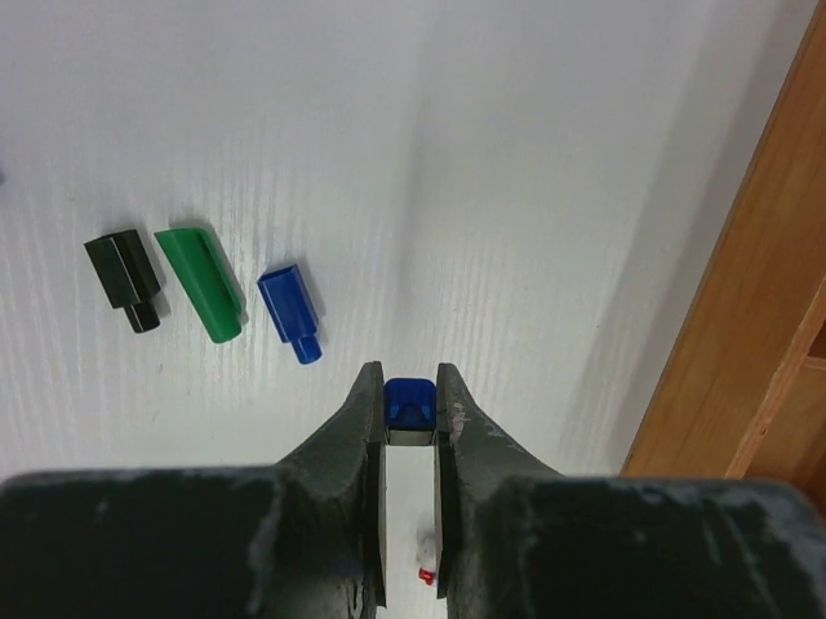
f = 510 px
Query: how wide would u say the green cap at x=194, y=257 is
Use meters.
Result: From the image, the width of the green cap at x=194, y=257 is estimated at 0.014m.
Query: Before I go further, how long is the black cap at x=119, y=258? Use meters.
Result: The span of the black cap at x=119, y=258 along its longest direction is 0.033m.
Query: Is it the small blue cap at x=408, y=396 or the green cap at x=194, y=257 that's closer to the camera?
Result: Measured from the camera, the closer of the small blue cap at x=408, y=396 and the green cap at x=194, y=257 is the small blue cap.
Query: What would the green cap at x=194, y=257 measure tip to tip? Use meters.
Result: The maximum extent of the green cap at x=194, y=257 is roughly 0.039m.
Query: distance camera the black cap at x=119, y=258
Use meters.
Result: The picture puts the black cap at x=119, y=258 at a depth of 0.159m.
